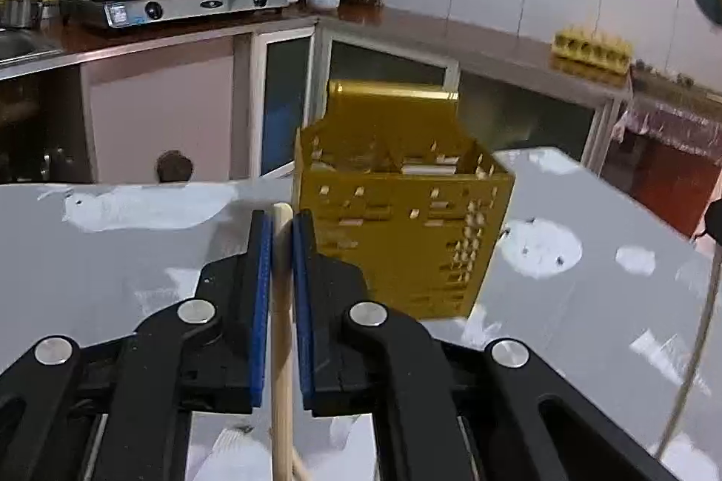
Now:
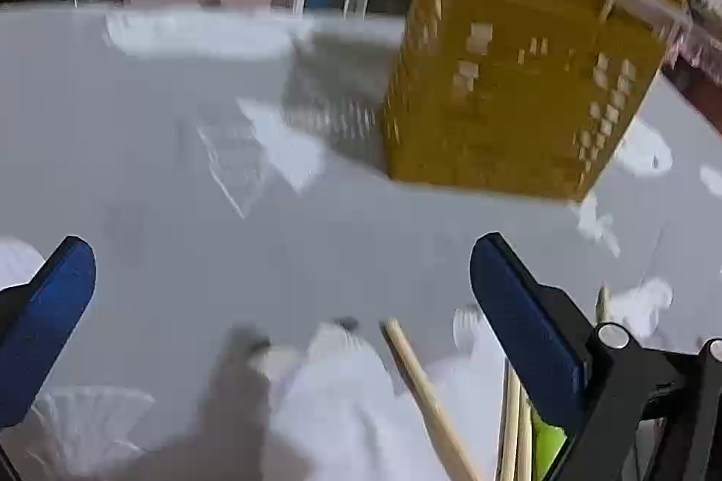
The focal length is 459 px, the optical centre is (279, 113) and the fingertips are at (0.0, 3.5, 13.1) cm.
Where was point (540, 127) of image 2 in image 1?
[404, 266]
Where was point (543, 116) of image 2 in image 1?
[405, 257]
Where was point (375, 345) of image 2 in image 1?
[265, 443]
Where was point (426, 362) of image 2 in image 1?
[305, 453]
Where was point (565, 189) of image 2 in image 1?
[448, 309]
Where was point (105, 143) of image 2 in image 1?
[66, 301]
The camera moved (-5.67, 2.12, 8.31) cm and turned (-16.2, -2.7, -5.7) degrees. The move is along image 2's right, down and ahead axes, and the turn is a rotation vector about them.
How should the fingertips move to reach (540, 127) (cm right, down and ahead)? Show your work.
Match in image 1: (404, 266)
Lens distortion: too large to triangulate
Depth ≈ 23.9 cm
Right of the camera ≈ 15.3 cm
Down from the camera ≈ 0.9 cm
Offset = (right, down, depth) - fingertips = (15.3, 0.9, 23.9) - (0.0, 3.5, 13.1) = (15.3, -2.6, 10.8) cm
Between the fingers? no
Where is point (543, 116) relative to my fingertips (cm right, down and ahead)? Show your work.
Match in image 1: (405, 257)
Lens distortion: too large to triangulate
Depth ≈ 23.5 cm
Right of the camera ≈ 15.4 cm
Down from the camera ≈ 0.2 cm
Offset = (right, down, depth) - fingertips = (15.4, 0.2, 23.5) - (0.0, 3.5, 13.1) = (15.4, -3.3, 10.4) cm
Between the fingers? no
